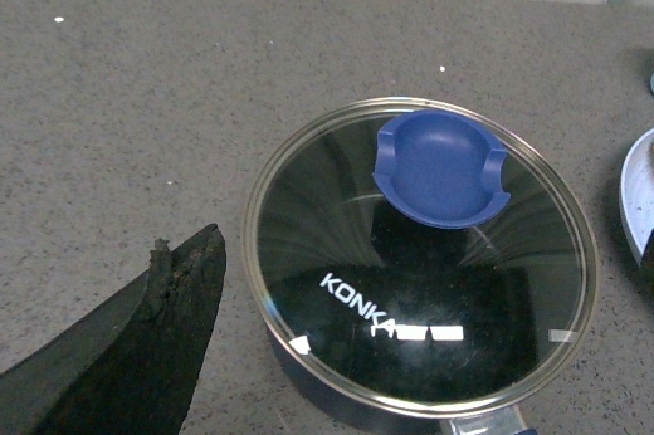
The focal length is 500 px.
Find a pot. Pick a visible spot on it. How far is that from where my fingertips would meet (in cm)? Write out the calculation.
Where the fingertips would meet: at (434, 245), depth: about 10.2 cm
Pot: at (357, 308), depth: about 21.5 cm
Ahead = object depth - fingertip depth = 21.5 - 10.2 = 11.3 cm
Right of the fingertips: about -2.2 cm
Down from the fingertips: about 4.8 cm
Straight-line distance = sqrt(ahead^2 + right^2 + down^2) = sqrt(11.3^2 + (-2.2)^2 + 4.8^2) = 12.5 cm
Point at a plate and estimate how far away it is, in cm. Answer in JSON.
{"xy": [652, 205], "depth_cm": 38.1}
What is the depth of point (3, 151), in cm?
34.0
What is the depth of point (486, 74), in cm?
46.5
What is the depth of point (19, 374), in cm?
6.3
